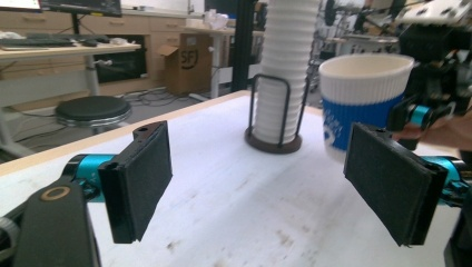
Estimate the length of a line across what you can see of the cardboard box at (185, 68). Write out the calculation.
Physical span ≈ 64.1 cm
Endpoints: (185, 33), (185, 94)
Span in pixels = 94 − 33 = 61 px
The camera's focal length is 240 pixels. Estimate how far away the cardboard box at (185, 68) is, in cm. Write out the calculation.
Distance = focal length × physical span ÷ span in pixels = 240 × 64.1 ÷ 61 = 252.2 cm
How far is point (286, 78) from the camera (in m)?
0.38
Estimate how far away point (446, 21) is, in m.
0.22
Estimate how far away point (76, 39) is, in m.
1.44
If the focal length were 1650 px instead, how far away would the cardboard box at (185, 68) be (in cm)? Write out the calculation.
Distance = focal length × physical span ÷ span in pixels = 1650 × 64.1 ÷ 61 = 1733.9 cm
